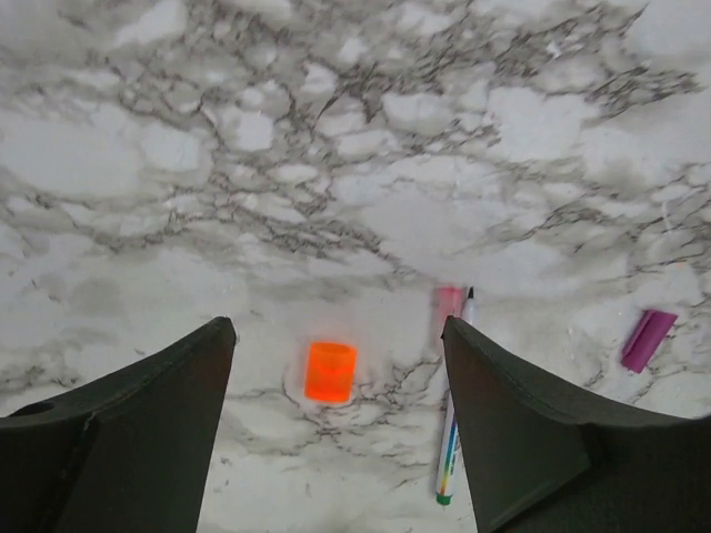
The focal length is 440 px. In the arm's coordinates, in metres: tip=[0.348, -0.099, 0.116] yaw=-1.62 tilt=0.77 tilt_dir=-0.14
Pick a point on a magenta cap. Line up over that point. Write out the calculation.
Magenta cap: at (656, 324)
Going straight down, the gripper lands at: (331, 286)
Gap right in the picture ~ 0.193 m
Gap up in the picture ~ -0.025 m
Picture right, in the arm's axes = (cos(yaw), sin(yaw)) = (cos(-1.62), sin(-1.62)) = (-0.049, -0.999)
Picture up, in the arm's axes = (-sin(yaw), cos(yaw)) = (0.999, -0.049)
Move = gap right * picture right + gap up * picture up = 0.193 * (-0.049, -0.999) + (-0.025) * (0.999, -0.049) = (-0.034, -0.192) m
Target = tip + move = (0.348, -0.099) + (-0.034, -0.192) = (0.314, -0.291) m
Distance to move = sqrt((-0.034)**2 + (-0.192)**2) = 0.195 m
Lined up before moving (within 0.02 m)? 0.195 >= 0.02, so no
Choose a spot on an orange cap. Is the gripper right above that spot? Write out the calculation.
Orange cap: at (331, 360)
Going straight down, the gripper lands at: (331, 286)
Gap right in the picture ~ -0.001 m
Gap up in the picture ~ -0.041 m
Picture right, in the arm's axes = (cos(yaw), sin(yaw)) = (cos(-1.62), sin(-1.62)) = (-0.049, -0.999)
Picture up, in the arm's axes = (-sin(yaw), cos(yaw)) = (0.999, -0.049)
Move = gap right * picture right + gap up * picture up = -0.001 * (-0.049, -0.999) + (-0.041) * (0.999, -0.049) = (-0.041, 0.003) m
Target = tip + move = (0.348, -0.099) + (-0.041, 0.003) = (0.307, -0.096) m
Distance to move = sqrt((-0.041)**2 + 0.003**2) = 0.041 m
Lined up (within 0.02 m)? 0.041 >= 0.02, so no
